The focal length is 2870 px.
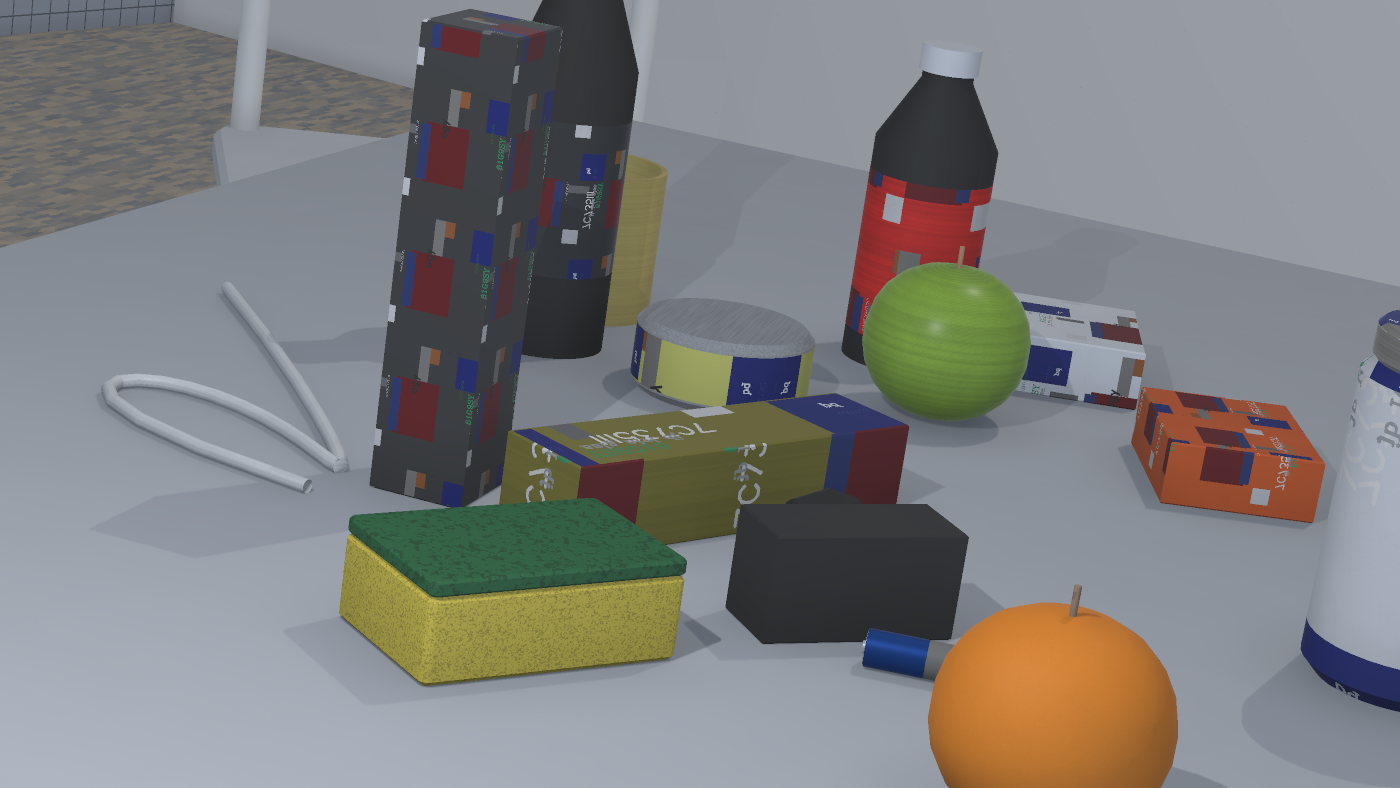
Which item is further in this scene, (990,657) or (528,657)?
(528,657)

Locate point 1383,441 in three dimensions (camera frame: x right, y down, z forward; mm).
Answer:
(253, 18, 1063)

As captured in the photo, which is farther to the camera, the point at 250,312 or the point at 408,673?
the point at 250,312

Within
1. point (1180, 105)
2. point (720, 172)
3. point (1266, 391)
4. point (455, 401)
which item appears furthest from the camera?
point (1180, 105)

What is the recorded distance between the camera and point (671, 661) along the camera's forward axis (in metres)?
1.029

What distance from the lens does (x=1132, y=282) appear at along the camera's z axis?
1.711m

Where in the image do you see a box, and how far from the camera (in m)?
[464,254], 1.126 m

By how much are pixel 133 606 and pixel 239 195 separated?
63.1 centimetres

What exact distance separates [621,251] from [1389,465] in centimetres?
49.0

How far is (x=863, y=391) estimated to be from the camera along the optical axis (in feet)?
4.600

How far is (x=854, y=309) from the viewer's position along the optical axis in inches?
57.17

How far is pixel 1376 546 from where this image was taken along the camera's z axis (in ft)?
3.508

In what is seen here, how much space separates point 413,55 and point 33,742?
465.8 centimetres

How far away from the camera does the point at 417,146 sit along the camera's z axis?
1123 mm

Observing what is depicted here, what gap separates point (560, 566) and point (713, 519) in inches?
6.86

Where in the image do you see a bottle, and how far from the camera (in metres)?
[924, 181], 1.415 metres

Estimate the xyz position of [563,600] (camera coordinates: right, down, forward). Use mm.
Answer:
(-47, 71, 994)

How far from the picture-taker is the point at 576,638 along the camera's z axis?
3.287ft

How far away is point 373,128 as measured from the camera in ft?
16.705
